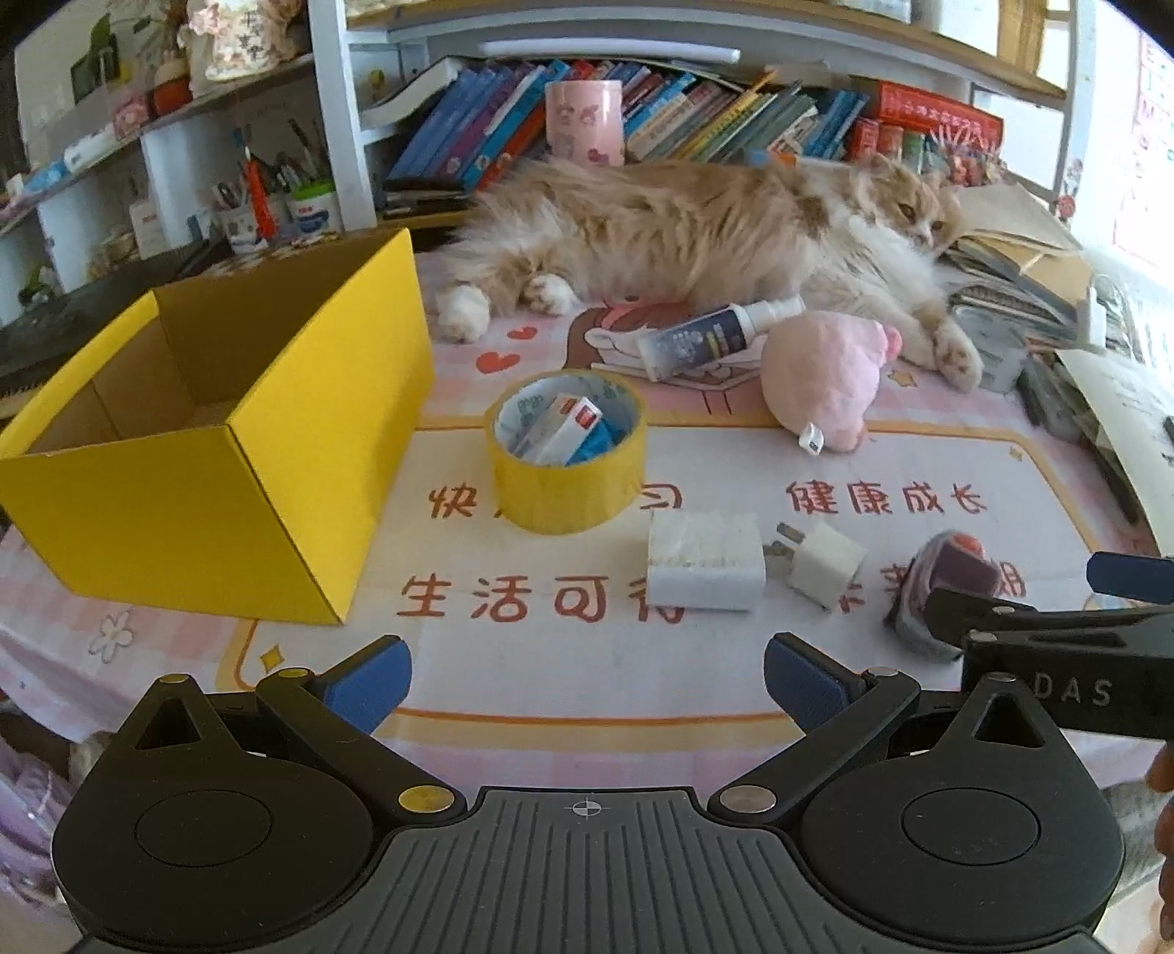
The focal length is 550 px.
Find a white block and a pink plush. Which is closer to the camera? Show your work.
White block: at (706, 561), depth ≈ 22.2 cm
Pink plush: at (821, 359), depth ≈ 27.1 cm
Comparison: 22.2 < 27.1
Closer: white block
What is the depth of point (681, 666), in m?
0.217
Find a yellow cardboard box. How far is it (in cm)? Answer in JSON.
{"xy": [210, 459], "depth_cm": 15.6}
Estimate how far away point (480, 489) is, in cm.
29.4
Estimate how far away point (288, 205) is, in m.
0.655
